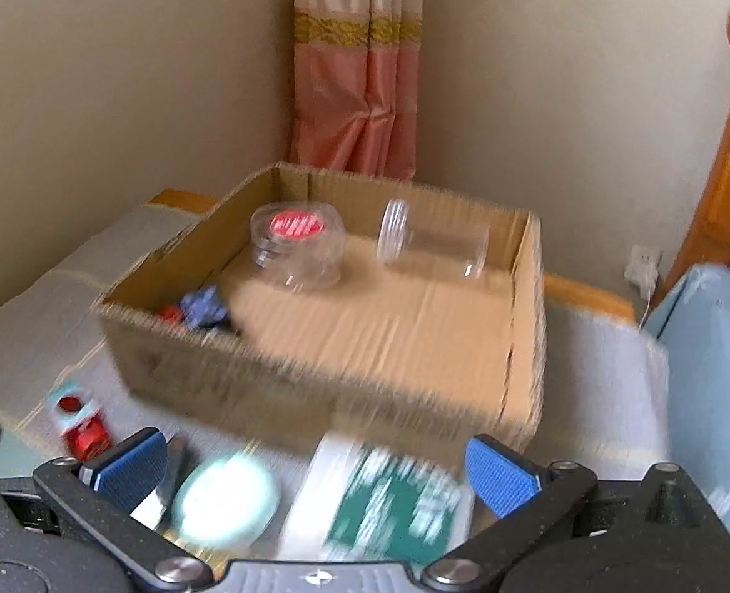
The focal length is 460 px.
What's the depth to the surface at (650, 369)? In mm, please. 368 millimetres
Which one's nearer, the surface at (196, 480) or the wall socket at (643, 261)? The surface at (196, 480)
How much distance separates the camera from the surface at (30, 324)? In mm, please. 323 millimetres
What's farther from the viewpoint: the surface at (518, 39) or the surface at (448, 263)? The surface at (518, 39)
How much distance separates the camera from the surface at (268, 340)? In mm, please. 324 millimetres
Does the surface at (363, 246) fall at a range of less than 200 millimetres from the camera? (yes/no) No
